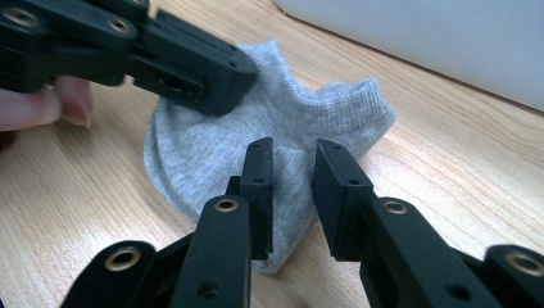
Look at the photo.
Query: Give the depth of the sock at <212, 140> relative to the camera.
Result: Roughly 0.103 meters from the viewpoint.
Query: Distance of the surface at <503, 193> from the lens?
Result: Looks like 0.114 meters.
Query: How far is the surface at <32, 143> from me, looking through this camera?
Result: Approximately 0.134 meters.
